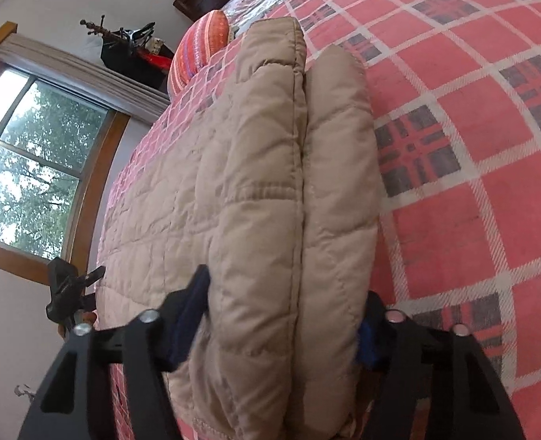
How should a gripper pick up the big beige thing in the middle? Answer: Pinch a thick fold gently and lift slowly
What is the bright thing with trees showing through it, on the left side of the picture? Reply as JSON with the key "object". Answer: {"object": "window"}
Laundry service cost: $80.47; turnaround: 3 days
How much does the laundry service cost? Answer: $80.47
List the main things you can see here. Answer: beige quilted fabric item, red plaid cover, striped pillow, window, black robot grippers
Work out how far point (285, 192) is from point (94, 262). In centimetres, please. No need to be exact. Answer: roughly 168 cm
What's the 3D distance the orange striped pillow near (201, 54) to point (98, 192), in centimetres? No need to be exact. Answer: roughly 114 cm
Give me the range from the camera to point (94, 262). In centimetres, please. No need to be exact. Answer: roughly 128 cm
